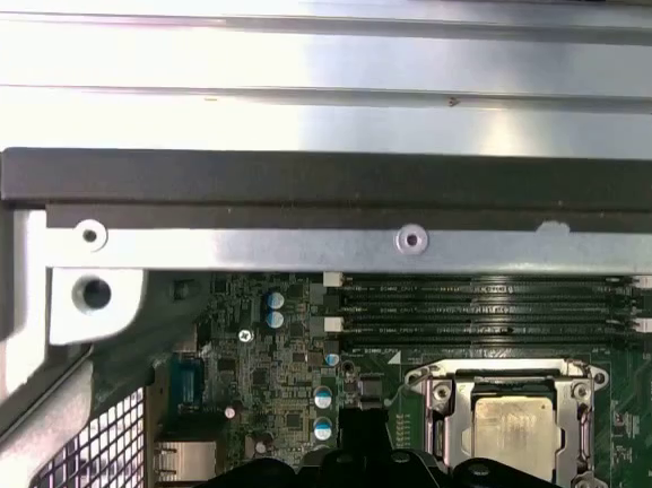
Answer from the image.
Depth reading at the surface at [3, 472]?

3.3 inches

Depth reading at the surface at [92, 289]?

2.9 inches

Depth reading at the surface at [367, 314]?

8.5 inches

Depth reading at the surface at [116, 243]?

2.7 inches

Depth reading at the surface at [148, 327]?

4.7 inches

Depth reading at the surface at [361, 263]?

2.8 inches

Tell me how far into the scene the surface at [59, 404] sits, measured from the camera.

3.3 inches

